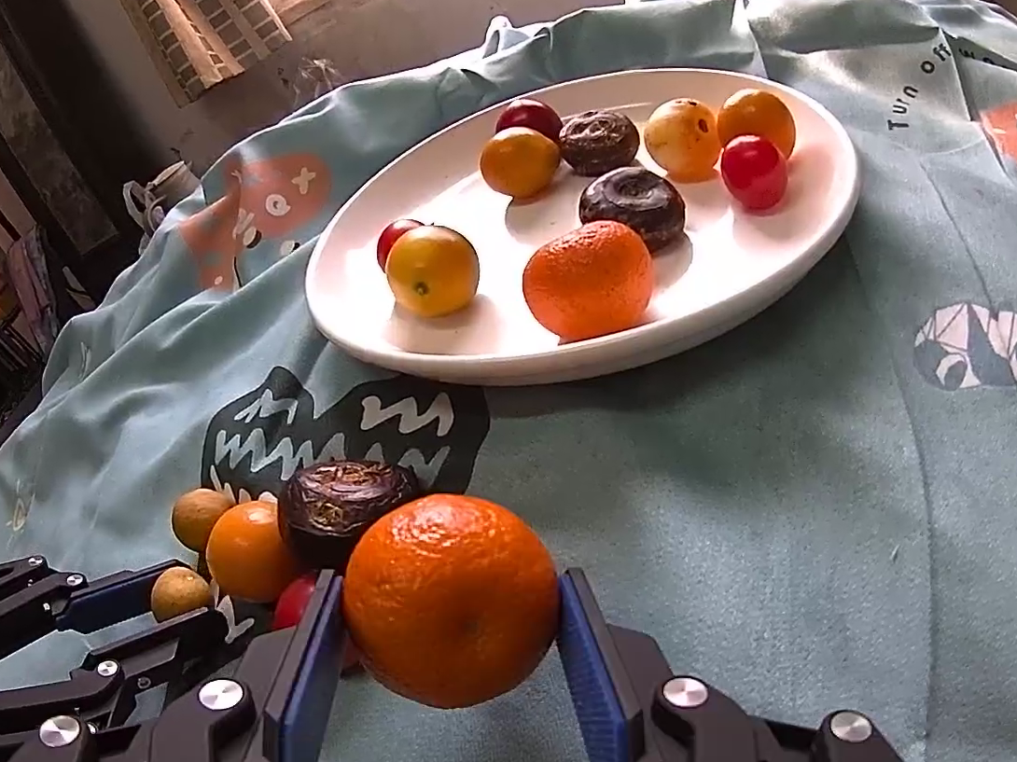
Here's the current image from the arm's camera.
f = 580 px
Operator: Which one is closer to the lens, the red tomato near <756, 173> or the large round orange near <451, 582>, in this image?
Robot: the large round orange
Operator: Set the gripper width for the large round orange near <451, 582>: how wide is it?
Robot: 4.3cm
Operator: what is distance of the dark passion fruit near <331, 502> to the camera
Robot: 16.4cm
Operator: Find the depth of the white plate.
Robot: 19.0cm
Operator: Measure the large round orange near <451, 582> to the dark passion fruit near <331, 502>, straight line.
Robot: 7.0cm
